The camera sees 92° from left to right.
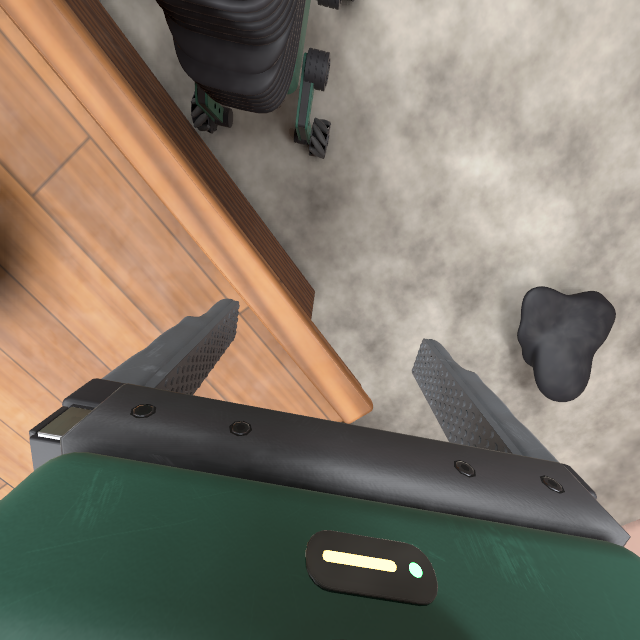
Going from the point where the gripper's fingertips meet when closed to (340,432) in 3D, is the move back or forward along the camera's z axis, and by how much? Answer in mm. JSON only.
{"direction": "back", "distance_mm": 114}

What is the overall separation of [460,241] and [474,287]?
21.3 centimetres

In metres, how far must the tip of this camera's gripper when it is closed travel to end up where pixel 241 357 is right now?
0.341

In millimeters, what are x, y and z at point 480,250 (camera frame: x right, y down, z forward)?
(667, -289, 1268)

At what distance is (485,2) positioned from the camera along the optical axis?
3.295 ft

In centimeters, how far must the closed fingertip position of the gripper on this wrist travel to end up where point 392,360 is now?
131.5

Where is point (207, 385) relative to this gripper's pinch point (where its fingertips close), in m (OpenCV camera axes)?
(-0.195, 0.100, 0.328)

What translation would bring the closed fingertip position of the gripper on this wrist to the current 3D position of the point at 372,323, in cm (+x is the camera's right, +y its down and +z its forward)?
(23.3, 0.5, 119.8)

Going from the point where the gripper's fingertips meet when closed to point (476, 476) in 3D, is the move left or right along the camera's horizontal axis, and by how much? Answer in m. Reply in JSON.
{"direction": "right", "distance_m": 0.029}

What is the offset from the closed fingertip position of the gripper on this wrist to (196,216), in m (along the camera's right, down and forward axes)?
(-0.173, -0.151, 0.229)

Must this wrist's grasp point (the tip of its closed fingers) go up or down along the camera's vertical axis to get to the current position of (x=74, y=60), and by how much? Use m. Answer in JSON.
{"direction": "up", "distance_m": 0.316}

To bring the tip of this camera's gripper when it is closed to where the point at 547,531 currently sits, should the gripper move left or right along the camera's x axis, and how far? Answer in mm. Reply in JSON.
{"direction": "right", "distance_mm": 38}

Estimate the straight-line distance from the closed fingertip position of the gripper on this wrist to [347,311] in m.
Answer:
1.189

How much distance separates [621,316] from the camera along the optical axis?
135.0 cm

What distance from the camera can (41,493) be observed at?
4.4 centimetres

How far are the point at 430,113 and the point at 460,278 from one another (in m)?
0.639

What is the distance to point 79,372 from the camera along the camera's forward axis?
0.510 m

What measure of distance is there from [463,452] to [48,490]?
0.080m

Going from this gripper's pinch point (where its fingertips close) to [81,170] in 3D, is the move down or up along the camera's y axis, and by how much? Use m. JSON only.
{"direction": "up", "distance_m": 0.210}

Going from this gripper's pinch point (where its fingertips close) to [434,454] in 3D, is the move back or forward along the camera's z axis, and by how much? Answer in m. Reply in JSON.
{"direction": "back", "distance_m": 0.115}
